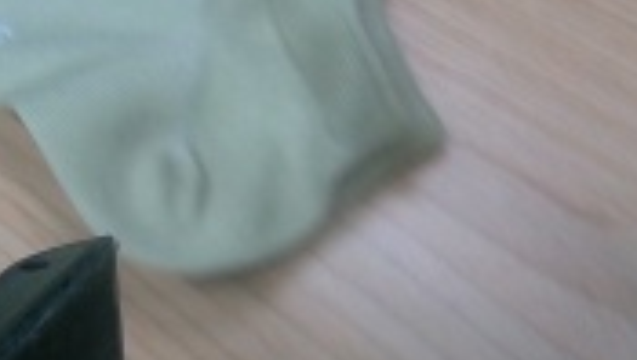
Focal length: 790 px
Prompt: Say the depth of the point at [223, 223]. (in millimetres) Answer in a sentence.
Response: In camera coordinates, the point at [223, 223] has a depth of 163 mm.

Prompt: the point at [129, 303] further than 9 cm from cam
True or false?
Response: true

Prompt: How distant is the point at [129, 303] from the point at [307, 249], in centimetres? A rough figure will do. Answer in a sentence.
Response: The straight-line distance between the point at [307, 249] and the point at [129, 303] is 4 cm.

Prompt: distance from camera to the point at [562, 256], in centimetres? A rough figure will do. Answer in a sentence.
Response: The point at [562, 256] has a depth from the camera of 16 cm.

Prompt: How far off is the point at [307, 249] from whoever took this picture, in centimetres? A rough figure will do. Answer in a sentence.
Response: Relative to the camera, the point at [307, 249] sits at a depth of 16 cm.

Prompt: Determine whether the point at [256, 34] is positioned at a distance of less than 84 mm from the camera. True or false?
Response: false

